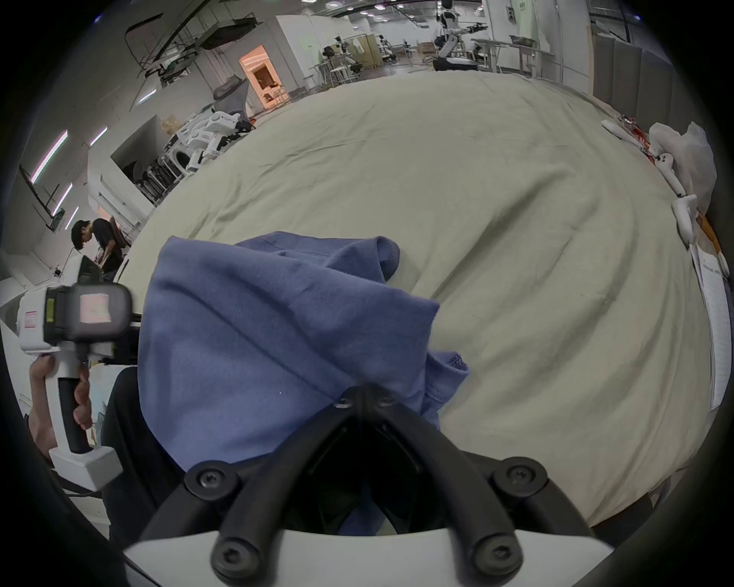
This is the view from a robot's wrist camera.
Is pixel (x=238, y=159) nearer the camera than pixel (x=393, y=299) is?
No
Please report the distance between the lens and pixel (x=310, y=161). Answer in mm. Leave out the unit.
252
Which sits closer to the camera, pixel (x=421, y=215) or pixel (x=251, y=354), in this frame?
pixel (x=251, y=354)
